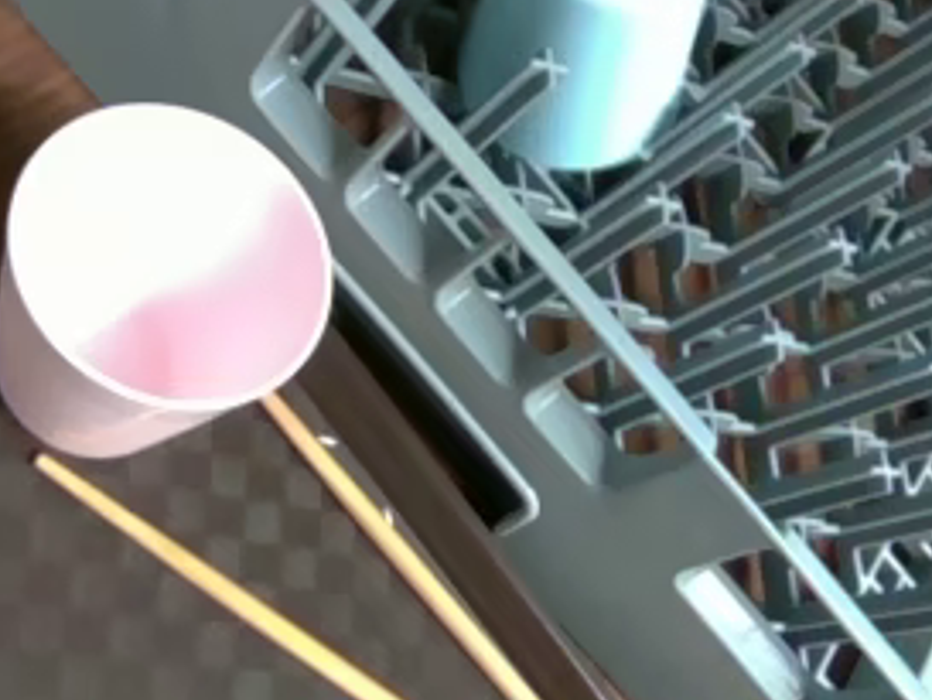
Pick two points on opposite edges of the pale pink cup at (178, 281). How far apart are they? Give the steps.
Real span: about 7.6 cm
Edge pixels: (1, 281), (329, 281)
Apparent span = 329 - 1 = 328 px
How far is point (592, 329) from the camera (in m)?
0.29
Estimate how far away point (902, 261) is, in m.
0.48
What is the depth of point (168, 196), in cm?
28.5
